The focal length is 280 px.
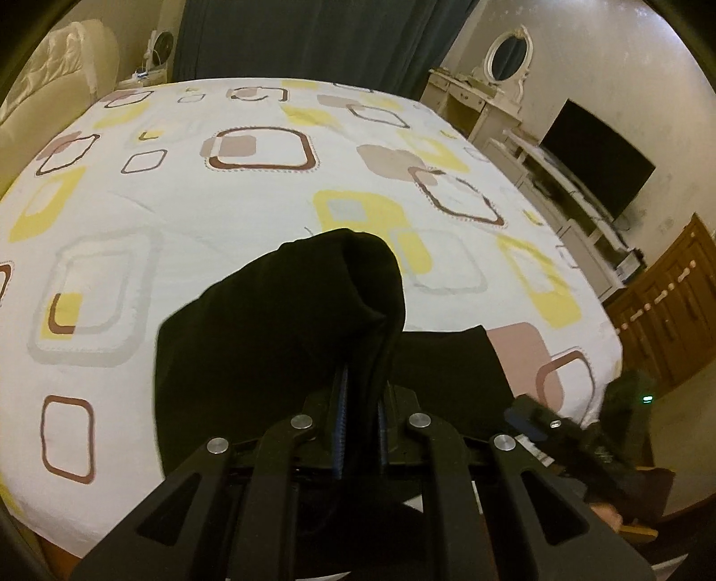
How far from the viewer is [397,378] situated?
28.4 centimetres

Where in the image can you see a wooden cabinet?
[671, 313]

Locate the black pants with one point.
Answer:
(278, 339)

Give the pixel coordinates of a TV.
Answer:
[595,156]

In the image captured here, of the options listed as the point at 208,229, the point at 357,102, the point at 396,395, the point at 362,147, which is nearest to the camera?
the point at 396,395

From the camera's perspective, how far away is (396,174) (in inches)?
24.05

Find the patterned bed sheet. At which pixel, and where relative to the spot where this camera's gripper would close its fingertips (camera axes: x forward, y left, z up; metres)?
(251, 209), offset (0.277, 0.178, 0.180)

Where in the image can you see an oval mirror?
(505, 48)

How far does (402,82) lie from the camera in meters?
2.362

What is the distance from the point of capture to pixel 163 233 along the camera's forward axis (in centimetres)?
32.9

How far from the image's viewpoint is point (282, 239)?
1.271ft

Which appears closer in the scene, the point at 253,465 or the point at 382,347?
the point at 253,465

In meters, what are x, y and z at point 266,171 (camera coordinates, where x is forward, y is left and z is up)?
(0.482, 0.186, 0.252)

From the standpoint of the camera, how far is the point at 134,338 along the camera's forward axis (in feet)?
0.774

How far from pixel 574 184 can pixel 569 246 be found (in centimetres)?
49.5

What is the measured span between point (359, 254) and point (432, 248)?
385 mm

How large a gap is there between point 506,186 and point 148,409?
1135mm

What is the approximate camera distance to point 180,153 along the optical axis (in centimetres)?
45.7

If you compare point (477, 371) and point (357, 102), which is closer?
point (477, 371)

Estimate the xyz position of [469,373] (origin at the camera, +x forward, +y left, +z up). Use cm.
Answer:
(31.4, -13.5, -9.4)

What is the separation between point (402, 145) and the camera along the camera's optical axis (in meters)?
0.756

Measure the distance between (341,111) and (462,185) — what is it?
529mm
